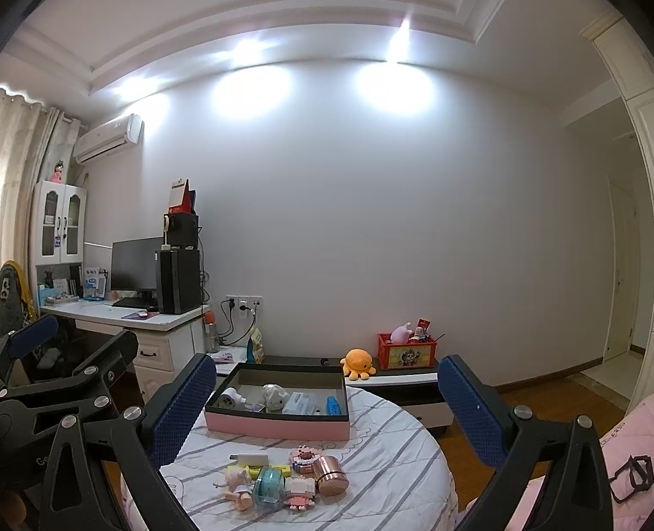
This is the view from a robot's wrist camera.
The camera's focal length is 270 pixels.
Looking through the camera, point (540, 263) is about 1.59 m away.
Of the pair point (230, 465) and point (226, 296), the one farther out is point (226, 296).
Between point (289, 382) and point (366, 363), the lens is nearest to point (289, 382).
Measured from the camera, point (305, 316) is 1.62 m away.
